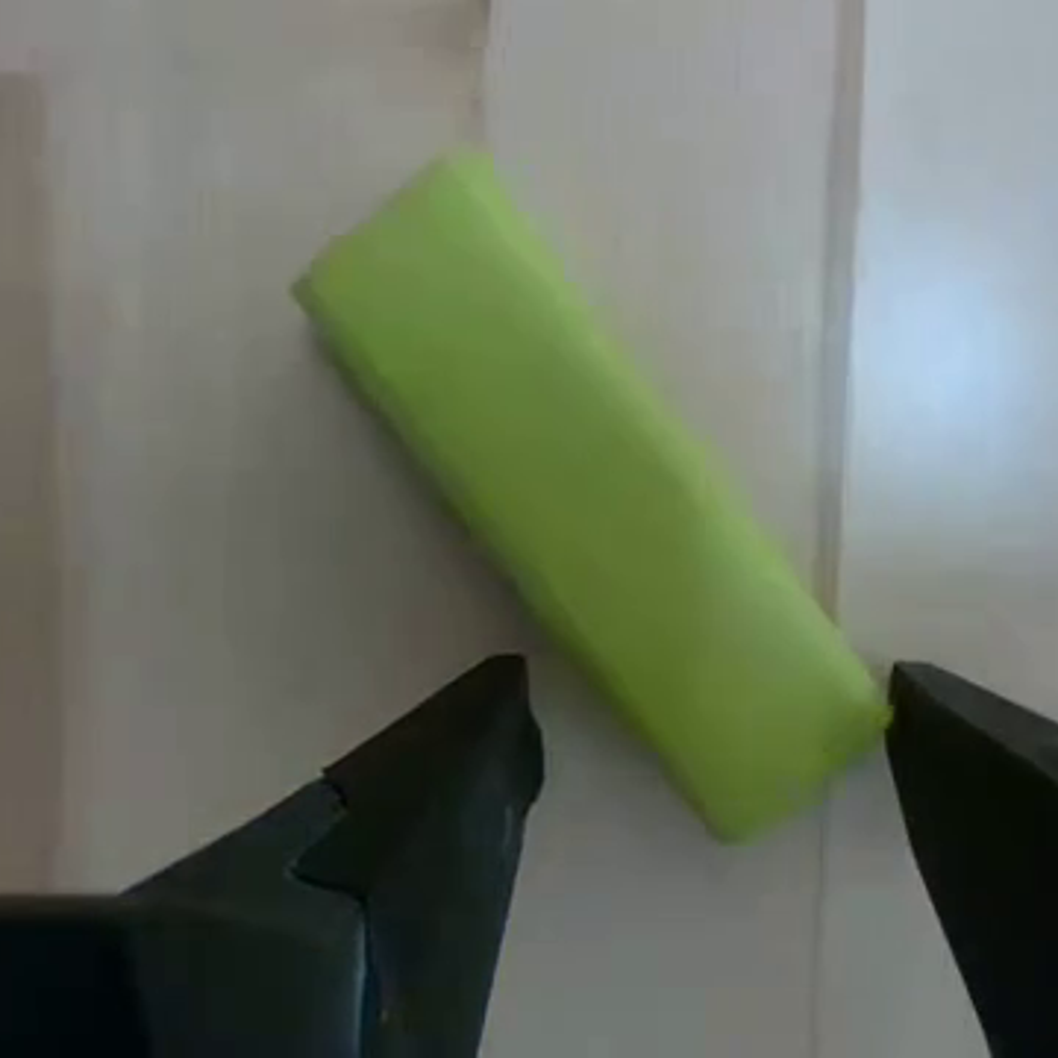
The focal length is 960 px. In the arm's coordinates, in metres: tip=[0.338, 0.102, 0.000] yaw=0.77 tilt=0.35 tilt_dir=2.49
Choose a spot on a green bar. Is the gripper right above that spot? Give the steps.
Green bar: at (589, 492)
Spot straight below the gripper: (722, 693)
Error right in the image ≈ -0.014 m
Error up in the image ≈ 0.023 m
Image right, in the arm's axes = (cos(yaw), sin(yaw)) = (cos(0.77), sin(0.77)) = (0.718, 0.696)
Image up, in the arm's axes = (-sin(yaw), cos(yaw)) = (-0.696, 0.718)
Move = error right × image right + error up × image up = -0.014 × (0.718, 0.696) + 0.023 × (-0.696, 0.718) = (-0.026, 0.007) m
New position = tip + move = (0.338, 0.102) + (-0.026, 0.007) = (0.312, 0.109) m
Distance to move = √((-0.026)² + 0.007²) = 0.027 m
Lined up (within 0.02 m)? 0.027 ≥ 0.02, so no
